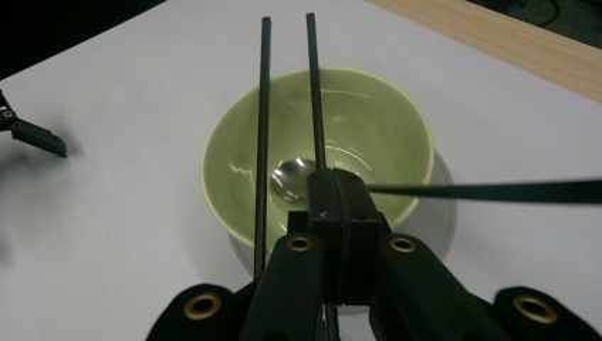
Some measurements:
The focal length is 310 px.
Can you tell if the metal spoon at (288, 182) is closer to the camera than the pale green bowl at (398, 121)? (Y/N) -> N
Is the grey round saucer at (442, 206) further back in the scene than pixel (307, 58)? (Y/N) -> N
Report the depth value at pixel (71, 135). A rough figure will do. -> 30 cm
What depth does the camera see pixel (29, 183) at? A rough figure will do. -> 27 cm
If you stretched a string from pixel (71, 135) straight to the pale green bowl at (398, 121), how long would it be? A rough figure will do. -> 30 cm
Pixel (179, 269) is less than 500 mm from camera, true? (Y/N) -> Y
